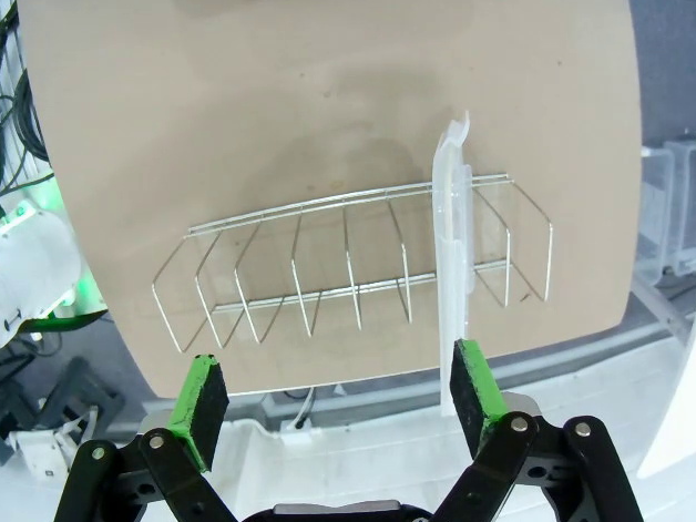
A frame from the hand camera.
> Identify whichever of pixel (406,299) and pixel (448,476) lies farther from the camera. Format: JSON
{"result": "pixel (448,476)"}
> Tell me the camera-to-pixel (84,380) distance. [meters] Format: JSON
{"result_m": 1.54}
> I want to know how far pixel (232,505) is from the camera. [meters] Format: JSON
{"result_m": 1.20}
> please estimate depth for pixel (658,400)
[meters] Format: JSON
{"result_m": 1.24}
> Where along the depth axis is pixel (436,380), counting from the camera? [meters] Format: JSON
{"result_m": 1.62}
